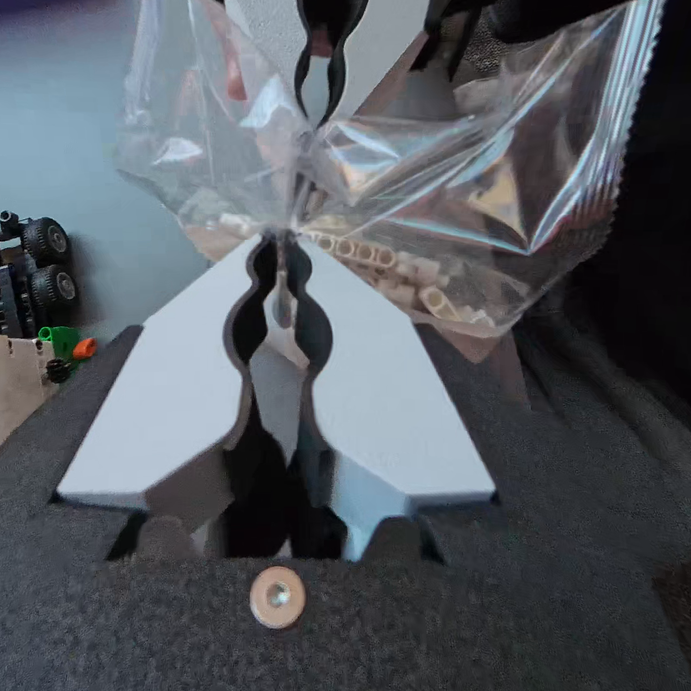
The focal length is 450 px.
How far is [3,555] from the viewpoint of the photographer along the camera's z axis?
5.5 cm

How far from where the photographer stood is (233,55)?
115mm

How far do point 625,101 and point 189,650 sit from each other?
13.0 cm

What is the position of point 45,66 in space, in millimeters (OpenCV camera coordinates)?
(-220, -205, 274)

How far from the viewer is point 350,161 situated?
12.3cm

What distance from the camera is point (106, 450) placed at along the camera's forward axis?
6.8cm

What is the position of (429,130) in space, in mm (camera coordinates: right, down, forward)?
(23, -63, 125)

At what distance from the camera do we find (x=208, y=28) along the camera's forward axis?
0.114m

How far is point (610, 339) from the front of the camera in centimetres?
40.8

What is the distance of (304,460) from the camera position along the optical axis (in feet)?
0.276

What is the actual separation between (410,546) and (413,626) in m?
0.011

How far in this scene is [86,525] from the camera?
60 millimetres

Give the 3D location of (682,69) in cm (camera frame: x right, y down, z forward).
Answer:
(22.9, -19.5, 32.2)

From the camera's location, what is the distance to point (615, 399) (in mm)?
421
